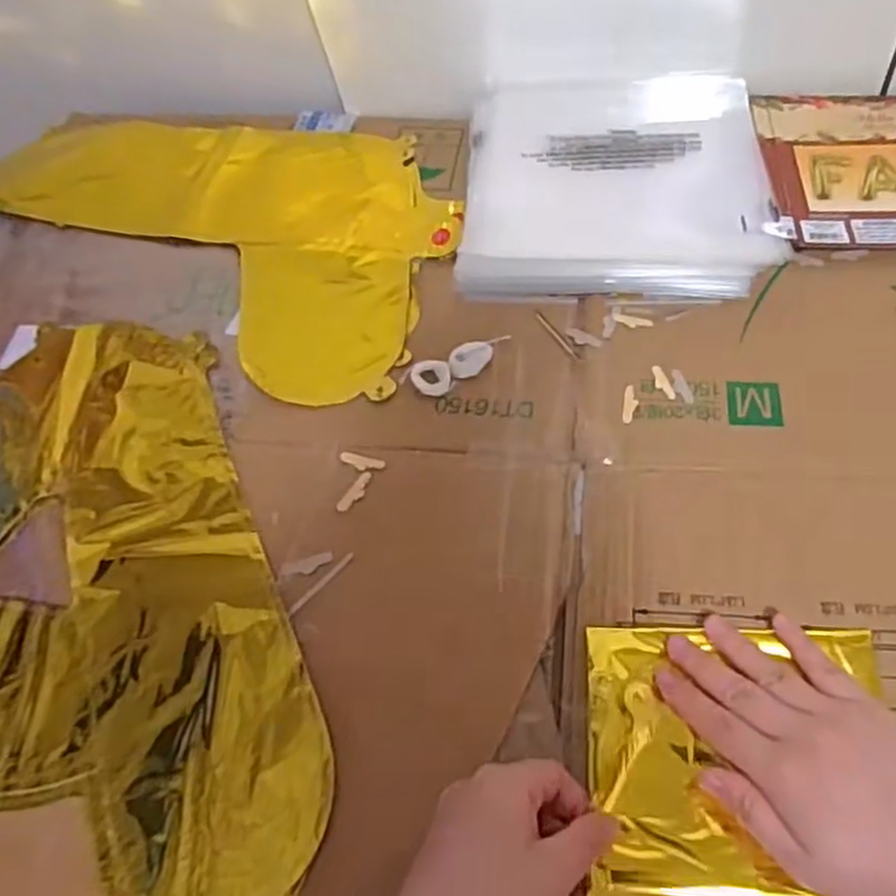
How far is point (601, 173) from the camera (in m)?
0.57
